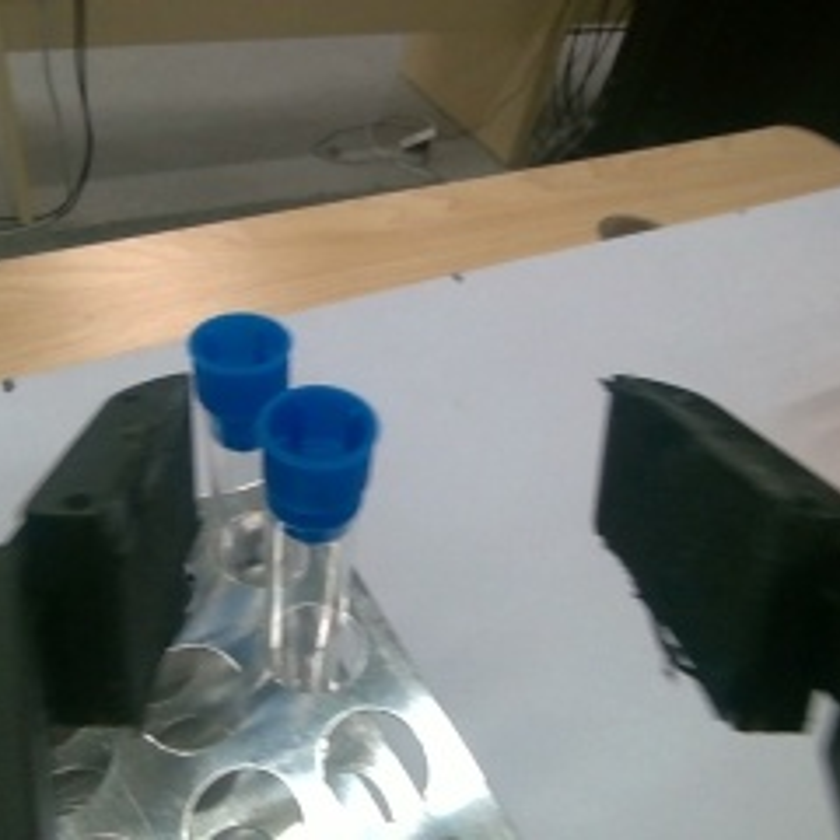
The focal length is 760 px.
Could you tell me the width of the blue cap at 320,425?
0.5 inches
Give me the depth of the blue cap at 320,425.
4.2 inches
